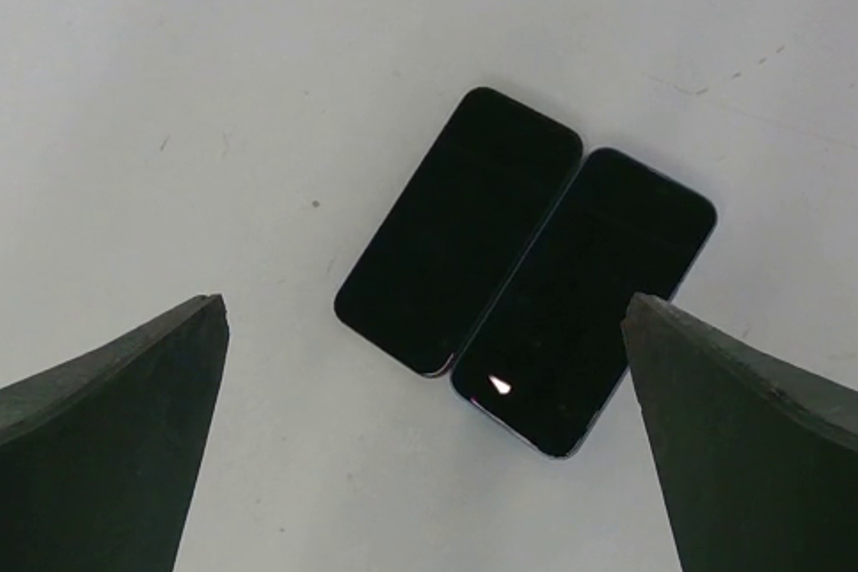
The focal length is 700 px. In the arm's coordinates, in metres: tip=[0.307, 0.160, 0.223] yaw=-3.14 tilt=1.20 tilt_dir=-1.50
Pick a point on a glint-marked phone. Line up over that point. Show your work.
Glint-marked phone: pixel (587, 297)
Where the gripper would land: (502, 386)
Gap right in the image: about 0.042 m
Gap up in the image: about 0.041 m
Image right, in the arm's axes = (cos(yaw), sin(yaw)) = (cos(-3.14), sin(-3.14)) = (-1.000, -0.002)
Image up, in the arm's axes = (-sin(yaw), cos(yaw)) = (0.002, -1.000)
Move = gap right * image right + gap up * image up = 0.042 * (-1.000, -0.002) + 0.041 * (0.002, -1.000) = (-0.042, -0.041) m
Target = tip + move = (0.307, 0.160) + (-0.042, -0.041) = (0.265, 0.119) m
Distance to move = sqrt((-0.042)^2 + (-0.041)^2) = 0.059 m
Lined up to begin with (within 0.02 m)? 0.059 >= 0.02, so no
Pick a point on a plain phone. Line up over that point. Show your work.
Plain phone: pixel (460, 231)
Where the gripper would land: (502, 386)
Gap right in the image: about -0.019 m
Gap up in the image: about 0.078 m
Image right, in the arm's axes = (cos(yaw), sin(yaw)) = (cos(-3.14), sin(-3.14)) = (-1.000, -0.002)
Image up, in the arm's axes = (-sin(yaw), cos(yaw)) = (0.002, -1.000)
Move = gap right * image right + gap up * image up = -0.019 * (-1.000, -0.002) + 0.078 * (0.002, -1.000) = (0.019, -0.078) m
Target = tip + move = (0.307, 0.160) + (0.019, -0.078) = (0.326, 0.082) m
Distance to move = sqrt(0.019^2 + (-0.078)^2) = 0.080 m
Lined up to begin with (within 0.02 m)? 0.080 >= 0.02, so no
